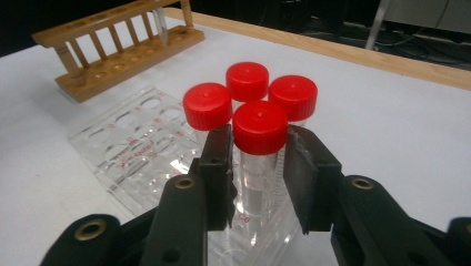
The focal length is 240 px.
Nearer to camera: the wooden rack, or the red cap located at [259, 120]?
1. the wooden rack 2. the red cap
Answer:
2
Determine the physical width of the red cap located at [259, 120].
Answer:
1.7 centimeters
